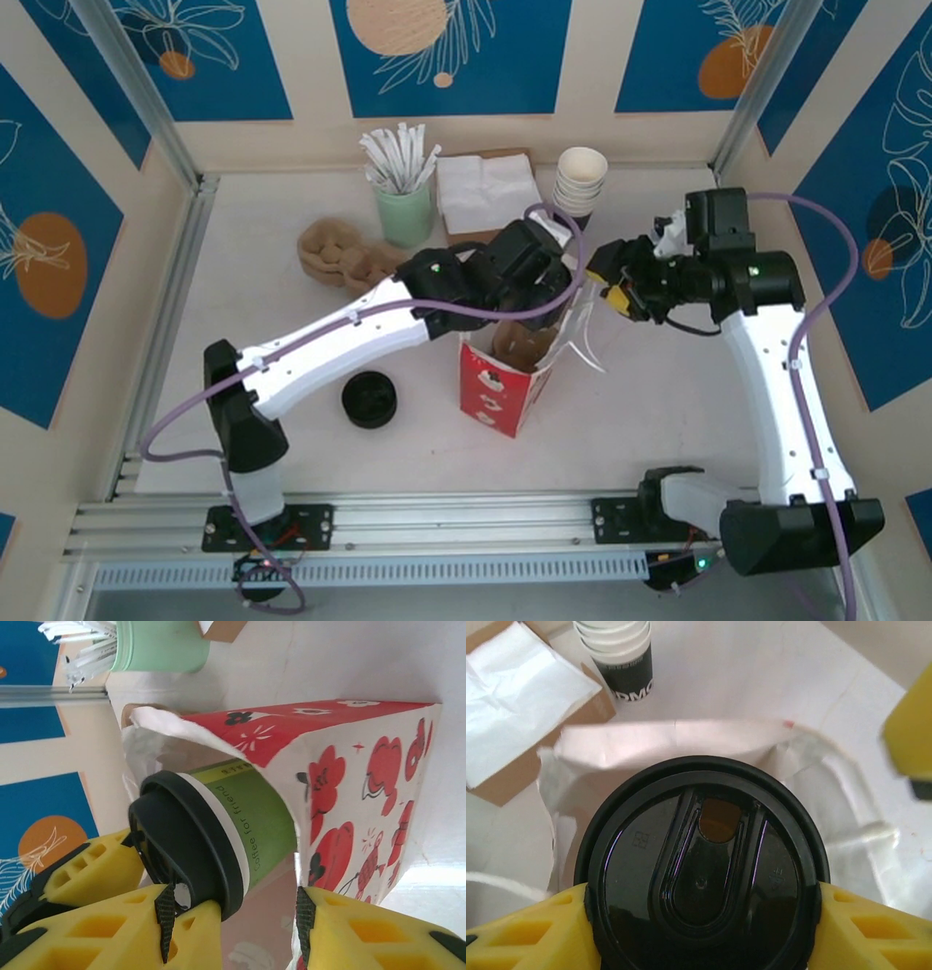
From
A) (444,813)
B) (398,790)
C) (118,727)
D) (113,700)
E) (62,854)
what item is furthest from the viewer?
(118,727)

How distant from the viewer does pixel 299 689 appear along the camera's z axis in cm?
37.1

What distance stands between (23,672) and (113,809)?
418 millimetres

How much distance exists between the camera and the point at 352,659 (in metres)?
0.31

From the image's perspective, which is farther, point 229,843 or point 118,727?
point 118,727

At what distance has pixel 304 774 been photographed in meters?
0.12

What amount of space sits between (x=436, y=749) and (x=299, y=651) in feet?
0.64

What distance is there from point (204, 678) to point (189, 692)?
0.179 feet

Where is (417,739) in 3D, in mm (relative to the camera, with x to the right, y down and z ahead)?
(153, -46, 233)

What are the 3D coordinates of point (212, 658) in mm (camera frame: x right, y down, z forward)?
(-31, -231, 478)

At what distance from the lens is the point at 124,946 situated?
0.189 feet

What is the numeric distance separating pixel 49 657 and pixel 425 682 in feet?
2.60

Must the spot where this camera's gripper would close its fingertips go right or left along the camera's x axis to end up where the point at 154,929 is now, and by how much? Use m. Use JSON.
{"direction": "left", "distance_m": 0.022}

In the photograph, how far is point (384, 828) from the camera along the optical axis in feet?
0.77

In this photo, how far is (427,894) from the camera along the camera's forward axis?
1.032 ft

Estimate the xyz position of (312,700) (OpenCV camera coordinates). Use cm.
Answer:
(10.3, -12.1, 36.1)

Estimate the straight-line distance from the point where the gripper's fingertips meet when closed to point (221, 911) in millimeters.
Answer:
49

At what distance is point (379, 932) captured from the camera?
70 millimetres

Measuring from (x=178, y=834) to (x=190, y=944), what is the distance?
0.04 meters

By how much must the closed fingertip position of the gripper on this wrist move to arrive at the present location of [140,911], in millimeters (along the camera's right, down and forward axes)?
(-24, -5, -23)

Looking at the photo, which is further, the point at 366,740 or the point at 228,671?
the point at 228,671

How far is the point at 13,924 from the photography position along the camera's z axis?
0.494ft

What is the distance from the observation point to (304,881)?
0.458ft

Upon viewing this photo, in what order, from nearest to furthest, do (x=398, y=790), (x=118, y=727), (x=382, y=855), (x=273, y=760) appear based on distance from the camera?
(x=273, y=760)
(x=398, y=790)
(x=382, y=855)
(x=118, y=727)

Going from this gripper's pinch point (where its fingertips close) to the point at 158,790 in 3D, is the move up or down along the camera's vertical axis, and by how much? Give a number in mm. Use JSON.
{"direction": "up", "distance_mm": 36}

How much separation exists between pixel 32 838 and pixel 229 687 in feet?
2.07
